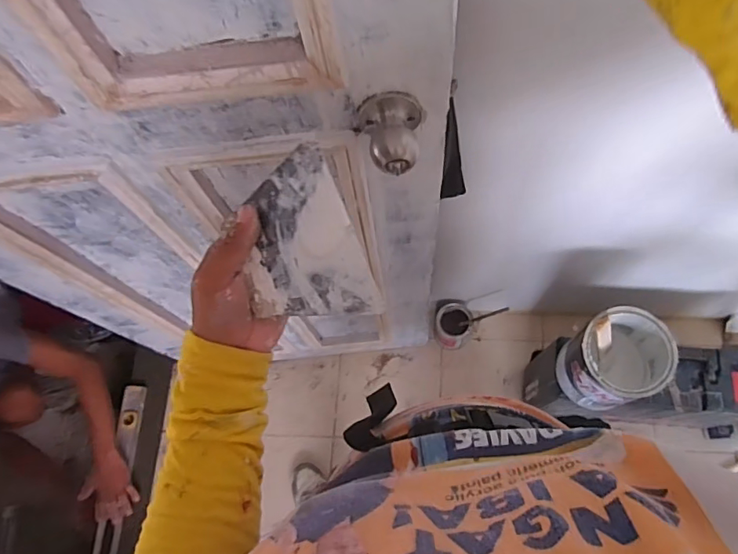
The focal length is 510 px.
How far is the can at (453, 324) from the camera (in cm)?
152.1
